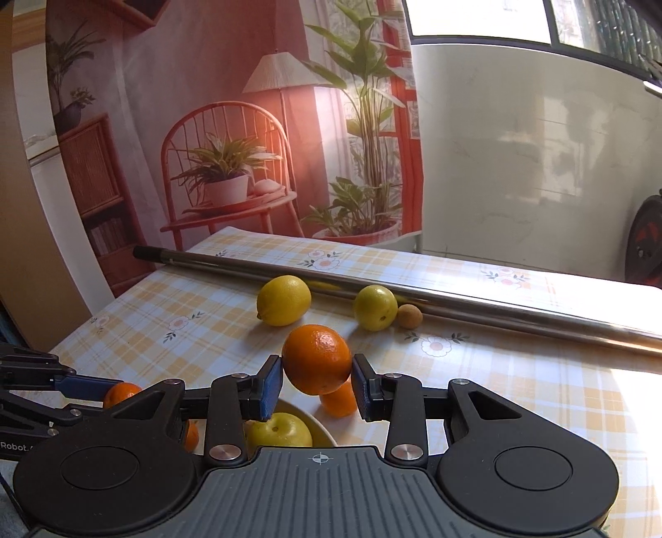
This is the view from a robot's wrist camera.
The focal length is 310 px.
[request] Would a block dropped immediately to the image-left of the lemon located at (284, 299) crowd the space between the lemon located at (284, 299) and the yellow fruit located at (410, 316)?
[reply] No
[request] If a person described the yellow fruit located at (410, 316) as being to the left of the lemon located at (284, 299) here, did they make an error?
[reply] Yes
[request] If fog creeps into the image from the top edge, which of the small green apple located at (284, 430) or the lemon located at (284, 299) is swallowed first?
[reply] The lemon
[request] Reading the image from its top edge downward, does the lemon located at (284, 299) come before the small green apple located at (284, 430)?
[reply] Yes
